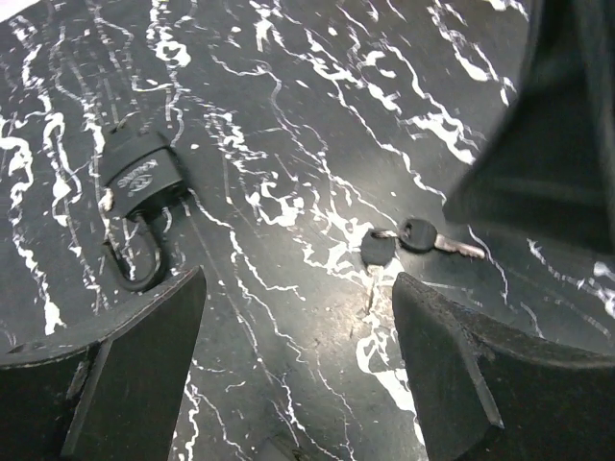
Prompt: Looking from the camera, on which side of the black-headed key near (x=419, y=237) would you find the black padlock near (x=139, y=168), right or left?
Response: Left

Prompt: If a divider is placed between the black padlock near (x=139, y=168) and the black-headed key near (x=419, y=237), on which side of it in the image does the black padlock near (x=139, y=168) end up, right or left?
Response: Left

